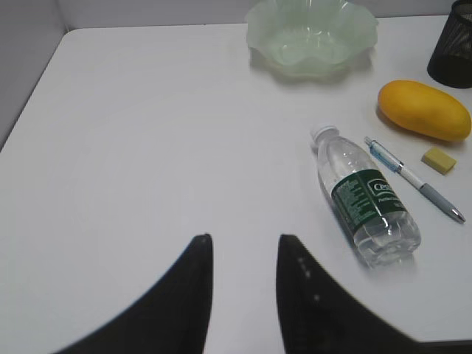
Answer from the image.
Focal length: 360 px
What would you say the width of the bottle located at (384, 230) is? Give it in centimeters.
5.6 cm
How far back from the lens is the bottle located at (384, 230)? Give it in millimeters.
340 mm
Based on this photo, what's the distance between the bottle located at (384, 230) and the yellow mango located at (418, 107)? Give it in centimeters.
19.6 cm
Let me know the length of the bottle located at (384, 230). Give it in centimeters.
16.5 cm
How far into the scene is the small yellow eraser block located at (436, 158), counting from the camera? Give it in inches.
17.5 in
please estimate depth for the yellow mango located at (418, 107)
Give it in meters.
0.454 m
